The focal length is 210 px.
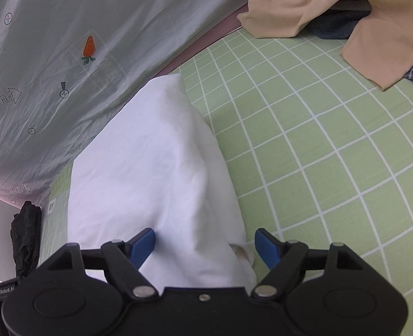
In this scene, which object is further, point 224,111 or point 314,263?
point 224,111

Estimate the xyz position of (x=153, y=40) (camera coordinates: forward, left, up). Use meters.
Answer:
(0.391, 0.118, 0.287)

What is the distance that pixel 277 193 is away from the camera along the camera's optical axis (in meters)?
0.179

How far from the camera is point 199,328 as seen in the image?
0.131ft

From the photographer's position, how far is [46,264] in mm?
58

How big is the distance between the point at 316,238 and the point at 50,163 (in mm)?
810

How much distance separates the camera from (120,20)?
336 millimetres

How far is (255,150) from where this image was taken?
0.215m

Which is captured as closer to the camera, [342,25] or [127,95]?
[342,25]

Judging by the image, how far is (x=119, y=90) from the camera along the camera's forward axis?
46.1cm

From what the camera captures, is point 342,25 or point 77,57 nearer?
point 342,25

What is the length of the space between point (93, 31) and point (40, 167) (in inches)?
21.70

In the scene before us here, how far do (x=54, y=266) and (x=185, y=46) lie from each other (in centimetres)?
45.8

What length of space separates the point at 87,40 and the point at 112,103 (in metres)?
0.182

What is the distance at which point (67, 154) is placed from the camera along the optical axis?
591mm

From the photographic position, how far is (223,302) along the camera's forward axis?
0.050 metres

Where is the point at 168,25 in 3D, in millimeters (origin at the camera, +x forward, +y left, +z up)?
(370, 81, 311)

